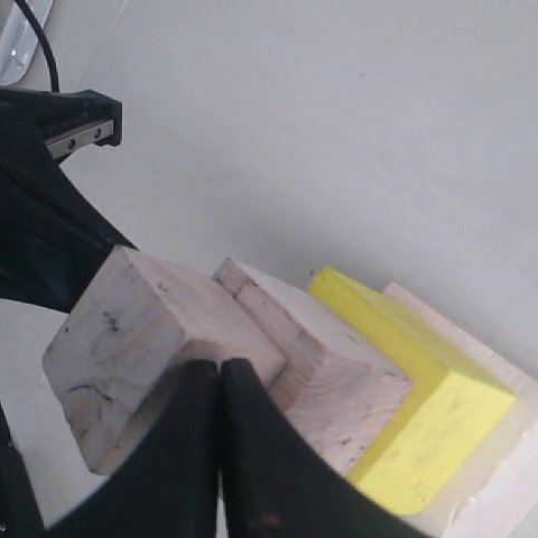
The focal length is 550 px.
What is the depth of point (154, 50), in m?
0.633
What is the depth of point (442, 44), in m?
0.369
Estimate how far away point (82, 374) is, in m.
0.133
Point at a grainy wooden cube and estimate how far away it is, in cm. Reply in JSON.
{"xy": [150, 314], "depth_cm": 12.2}
